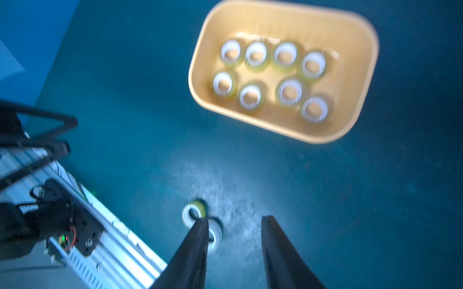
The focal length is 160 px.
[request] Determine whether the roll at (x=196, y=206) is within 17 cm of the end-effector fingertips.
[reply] No
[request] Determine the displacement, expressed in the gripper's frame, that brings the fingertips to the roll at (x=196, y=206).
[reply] 6.3 cm to the left, then 14.7 cm down, then 15.3 cm forward
